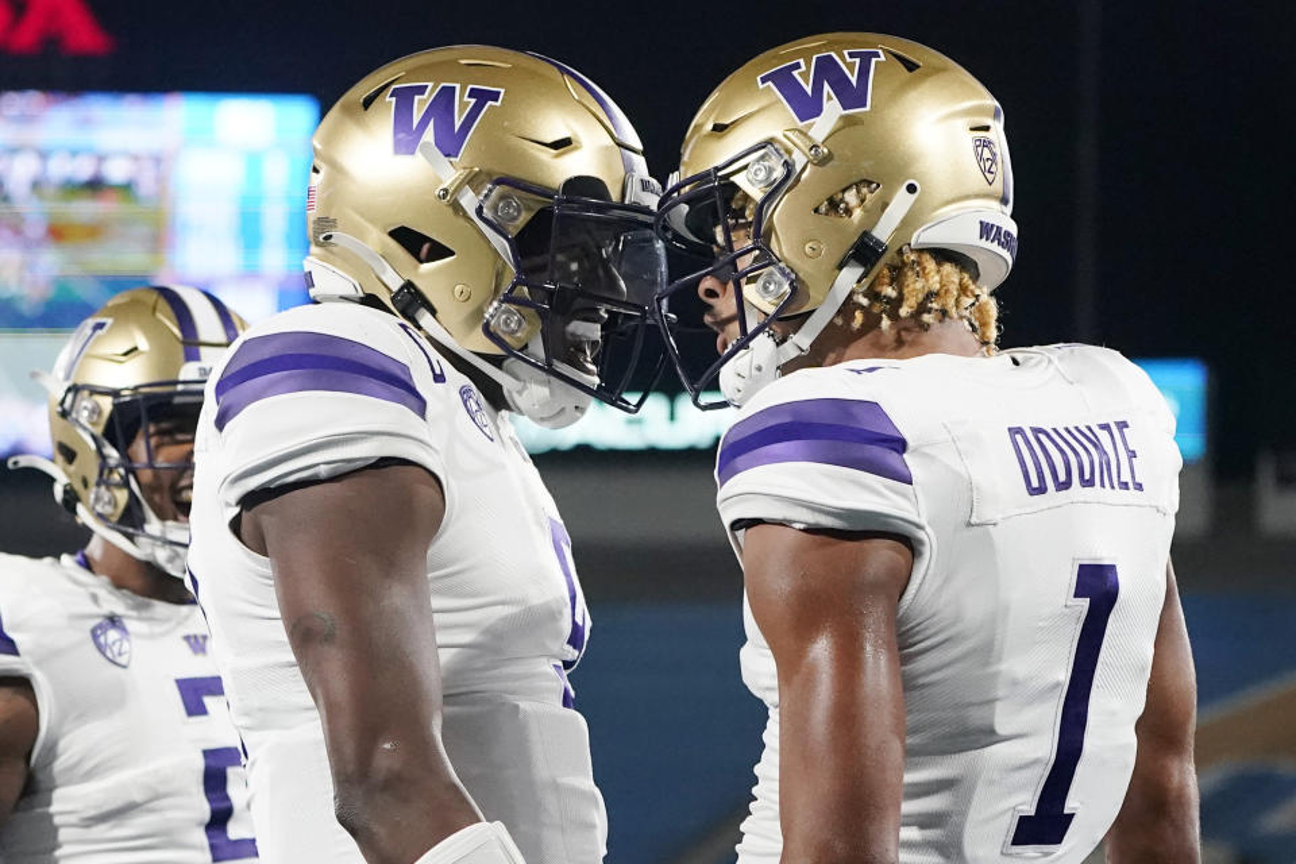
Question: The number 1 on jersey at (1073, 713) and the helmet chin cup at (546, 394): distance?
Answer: 2.0 ft

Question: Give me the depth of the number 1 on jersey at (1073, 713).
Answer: 6.6 ft

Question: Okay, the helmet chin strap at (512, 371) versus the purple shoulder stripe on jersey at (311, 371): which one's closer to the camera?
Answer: The purple shoulder stripe on jersey

